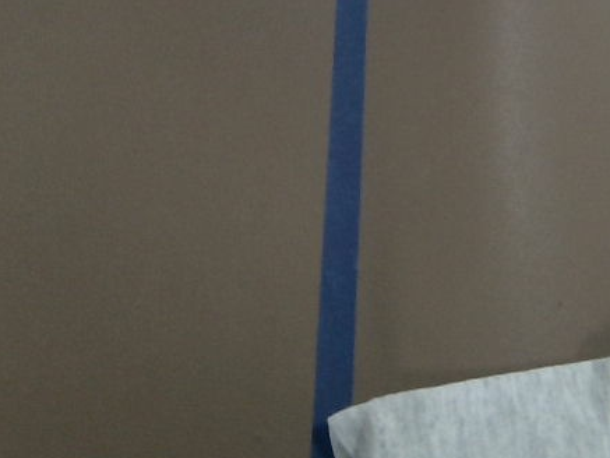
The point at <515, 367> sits 0.18 meters from the camera.
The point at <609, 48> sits 0.21 meters from the camera.
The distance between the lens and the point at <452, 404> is 0.17 meters.
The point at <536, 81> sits 0.21 meters from the camera.
